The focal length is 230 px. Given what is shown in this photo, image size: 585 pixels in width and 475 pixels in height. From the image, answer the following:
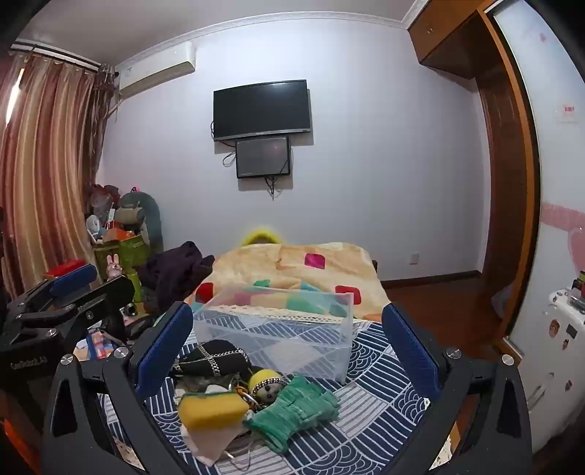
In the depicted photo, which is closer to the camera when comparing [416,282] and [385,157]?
[385,157]

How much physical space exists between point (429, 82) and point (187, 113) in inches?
83.93

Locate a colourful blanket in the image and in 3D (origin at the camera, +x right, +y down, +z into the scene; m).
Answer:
[292, 267], at (0.027, 0.091, 0.854)

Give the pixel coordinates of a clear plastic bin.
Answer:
[278, 328]

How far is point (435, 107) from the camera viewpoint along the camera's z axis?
1.361 m

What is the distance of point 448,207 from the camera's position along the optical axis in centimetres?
157.5

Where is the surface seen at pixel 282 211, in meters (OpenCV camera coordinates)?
(-0.021, -0.242, 1.691)

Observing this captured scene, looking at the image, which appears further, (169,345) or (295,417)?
(295,417)

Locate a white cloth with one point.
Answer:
(211, 443)

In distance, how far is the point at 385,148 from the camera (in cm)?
150.9

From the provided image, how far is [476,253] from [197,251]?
239.2 cm

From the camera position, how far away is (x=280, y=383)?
0.804 ft

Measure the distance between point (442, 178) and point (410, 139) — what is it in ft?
1.451

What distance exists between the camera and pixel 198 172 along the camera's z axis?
1.654m

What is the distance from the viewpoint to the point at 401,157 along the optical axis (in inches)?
59.67

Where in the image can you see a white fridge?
(556, 347)

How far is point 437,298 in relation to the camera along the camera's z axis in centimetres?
151.2

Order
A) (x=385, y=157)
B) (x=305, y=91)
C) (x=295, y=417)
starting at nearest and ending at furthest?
(x=295, y=417) < (x=305, y=91) < (x=385, y=157)

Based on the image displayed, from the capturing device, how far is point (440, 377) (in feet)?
0.192

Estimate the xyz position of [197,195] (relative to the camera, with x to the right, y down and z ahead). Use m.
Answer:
(-0.711, -0.386, 1.700)

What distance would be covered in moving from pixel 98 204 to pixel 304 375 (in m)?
2.207
